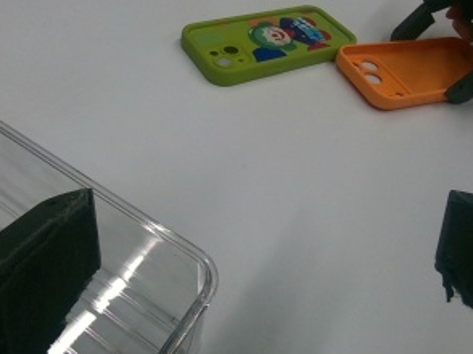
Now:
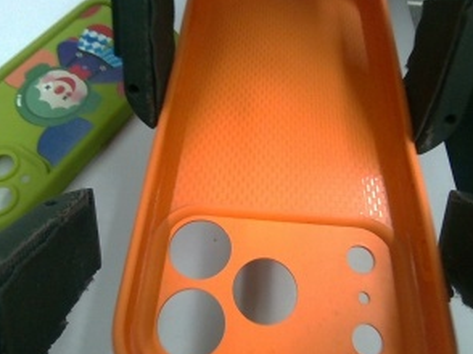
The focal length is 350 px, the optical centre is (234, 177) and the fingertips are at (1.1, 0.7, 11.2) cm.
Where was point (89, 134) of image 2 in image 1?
[283, 58]
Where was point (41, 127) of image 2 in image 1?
[258, 46]
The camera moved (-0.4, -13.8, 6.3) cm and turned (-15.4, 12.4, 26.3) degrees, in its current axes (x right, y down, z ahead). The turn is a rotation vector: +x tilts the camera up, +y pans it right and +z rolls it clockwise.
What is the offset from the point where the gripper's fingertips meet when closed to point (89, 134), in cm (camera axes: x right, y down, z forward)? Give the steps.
In image 1: (283, 58)
Lens distortion: small
Without the rotation = (283, 58) rotated by (15.4, -12.4, -26.3) degrees = (120, -53)
Disparity in y = -53 - 134 = -187 px
Pixels from centre = -53 - 177 = -230 px
Depth = (focal length * move down - pixels from centre * move ahead) / disparity = (350 * (-13.8) - (-230) * 6.3) / (-187) = (-4830 - (-1449)) / (-187) = -3381 / (-187) = 18.1 cm
Right of the camera = (x - centre x) * depth / focal length = (89 - 234) * 18.1 / 350 = -7.5 cm
Down from the camera = (y - centre y) * depth / focal length = (134 - 177) * 18.1 / 350 = -2.2 cm
Offset = (right, down, depth) - fingertips = (-7.5, -2.2, 18.1) - (1.1, 0.7, 11.2) = (-8.6, -2.9, 6.9) cm
Between the fingers? no
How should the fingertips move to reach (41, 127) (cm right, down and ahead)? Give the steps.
In image 1: (258, 46)
Lens distortion: small
Without the rotation = (258, 46) rotated by (15.4, -12.4, -26.3) degrees = (85, -57)
Disparity in y = -57 - 127 = -184 px
Pixels from centre = -57 - 177 = -234 px
Depth = (focal length * move down - pixels from centre * move ahead) / disparity = (350 * (-13.8) - (-234) * 6.3) / (-184) = (-4830 - (-1474.2)) / (-184) = -3355.8 / (-184) = 18.2 cm
Right of the camera = (x - centre x) * depth / focal length = (41 - 234) * 18.2 / 350 = -10.0 cm
Down from the camera = (y - centre y) * depth / focal length = (127 - 177) * 18.2 / 350 = -2.6 cm
Offset = (right, down, depth) - fingertips = (-10.0, -2.6, 18.2) - (1.1, 0.7, 11.2) = (-11.1, -3.3, 7.0) cm
Between the fingers? no
